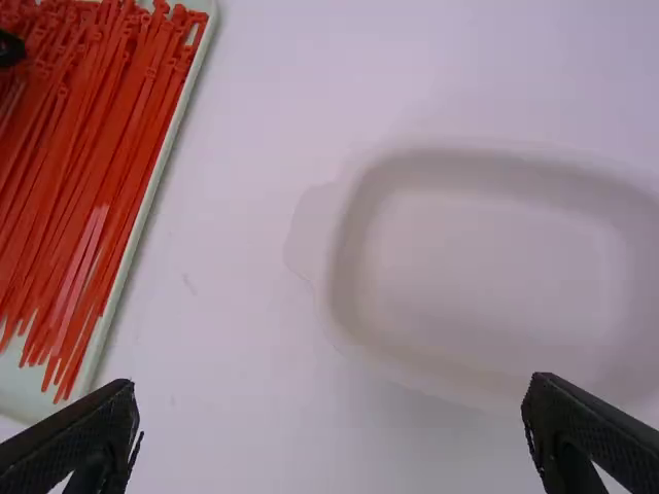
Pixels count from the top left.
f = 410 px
So is the shallow white dish @ x=467, y=270 left of the fingers, or right of them?

Right

What forward distance along the approach axis separates the fingertips from the shallow white dish @ x=467, y=270?

0.156 m

